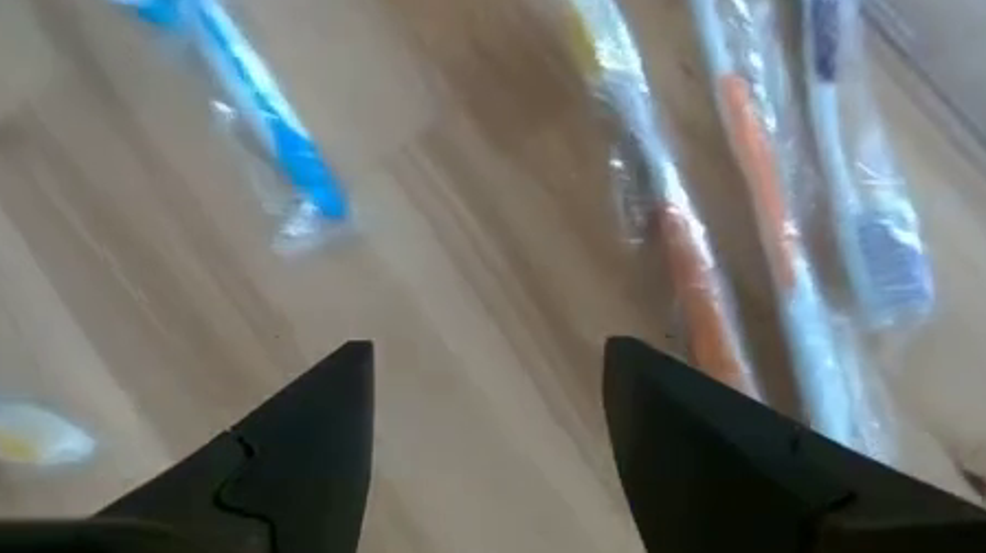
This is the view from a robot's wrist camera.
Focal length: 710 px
Query: After a horizontal flip of the picture, which one should I tell a viewer is the rightmost, the blue brush near (218,55) or the orange-handled brush near (666,209)?
Result: the blue brush
Query: If the robot kept only the left half of the image, would the orange-handled brush near (666,209) still be visible?
Result: no
Query: Rotate the picture 90 degrees clockwise: which edge, bottom or top, is the blue brush near (218,55) now closer to?
Result: top
Query: In a coordinate system for this image where y increases upward, would the orange-handled brush near (666,209) get a lower y value than the blue brush near (218,55)?
Result: yes
